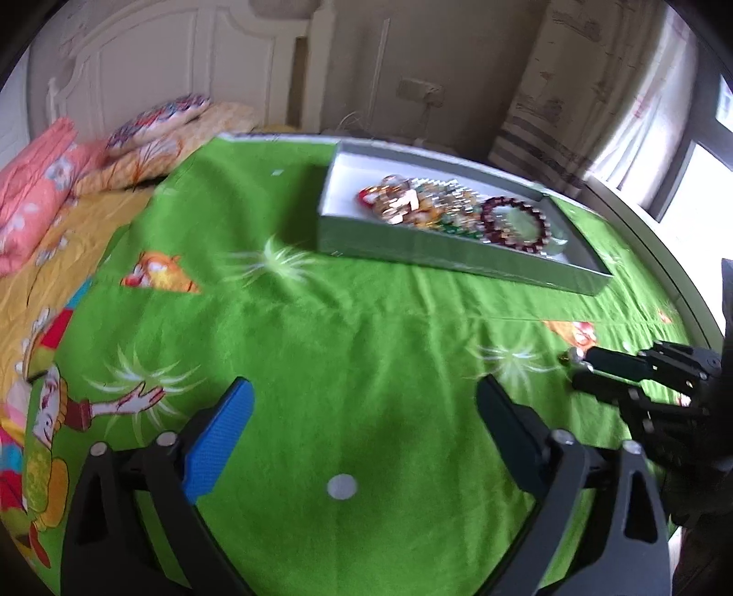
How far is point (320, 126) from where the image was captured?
88.7 cm

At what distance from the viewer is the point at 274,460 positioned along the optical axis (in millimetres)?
104

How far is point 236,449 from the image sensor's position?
0.103 meters

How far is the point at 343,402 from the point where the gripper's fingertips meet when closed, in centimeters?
1.7

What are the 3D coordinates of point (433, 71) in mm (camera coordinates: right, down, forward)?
(243, -831, 745)

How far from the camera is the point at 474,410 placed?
0.133 meters

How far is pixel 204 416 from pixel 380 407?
81mm

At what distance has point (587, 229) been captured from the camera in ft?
1.171

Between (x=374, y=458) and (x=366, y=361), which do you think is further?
(x=366, y=361)

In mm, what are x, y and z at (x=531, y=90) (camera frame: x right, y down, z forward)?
(502, -641, 558)

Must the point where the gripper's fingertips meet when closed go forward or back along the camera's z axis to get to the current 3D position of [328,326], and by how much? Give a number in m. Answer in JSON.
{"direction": "forward", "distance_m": 0.024}

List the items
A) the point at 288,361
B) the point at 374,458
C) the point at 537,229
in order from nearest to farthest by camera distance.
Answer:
the point at 374,458 → the point at 288,361 → the point at 537,229

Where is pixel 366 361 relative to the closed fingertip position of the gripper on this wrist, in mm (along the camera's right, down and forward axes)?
(1, -4, 13)

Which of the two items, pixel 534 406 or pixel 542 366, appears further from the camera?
pixel 542 366

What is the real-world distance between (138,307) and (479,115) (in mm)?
1188

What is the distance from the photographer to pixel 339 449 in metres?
0.113

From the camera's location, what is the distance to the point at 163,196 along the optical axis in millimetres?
213

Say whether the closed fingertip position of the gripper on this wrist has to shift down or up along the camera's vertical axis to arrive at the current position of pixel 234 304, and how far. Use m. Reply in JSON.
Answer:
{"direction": "up", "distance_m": 0.033}

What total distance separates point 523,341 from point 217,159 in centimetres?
36.4

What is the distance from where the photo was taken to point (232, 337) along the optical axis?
0.139m

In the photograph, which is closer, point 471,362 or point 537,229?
point 471,362

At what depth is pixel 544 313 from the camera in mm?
194

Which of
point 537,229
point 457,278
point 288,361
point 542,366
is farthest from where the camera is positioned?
point 537,229

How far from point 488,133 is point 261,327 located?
3.867ft

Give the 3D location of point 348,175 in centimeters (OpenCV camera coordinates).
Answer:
(-1.8, -13.4, 27.8)

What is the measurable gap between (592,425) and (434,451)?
12.2 cm

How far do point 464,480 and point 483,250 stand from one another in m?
0.150
